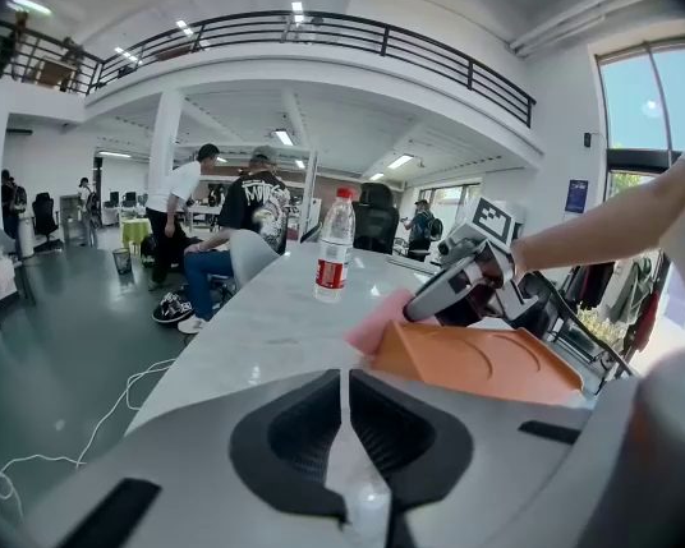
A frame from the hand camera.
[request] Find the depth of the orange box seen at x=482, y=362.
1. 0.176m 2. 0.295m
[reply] 1. 0.176m
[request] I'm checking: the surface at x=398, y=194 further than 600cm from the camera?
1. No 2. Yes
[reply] 1. No
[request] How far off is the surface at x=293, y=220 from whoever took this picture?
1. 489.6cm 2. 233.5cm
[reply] 2. 233.5cm
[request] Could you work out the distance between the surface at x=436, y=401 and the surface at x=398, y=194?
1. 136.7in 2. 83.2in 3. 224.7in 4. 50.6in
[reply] 3. 224.7in
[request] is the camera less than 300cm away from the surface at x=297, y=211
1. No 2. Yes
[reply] 2. Yes
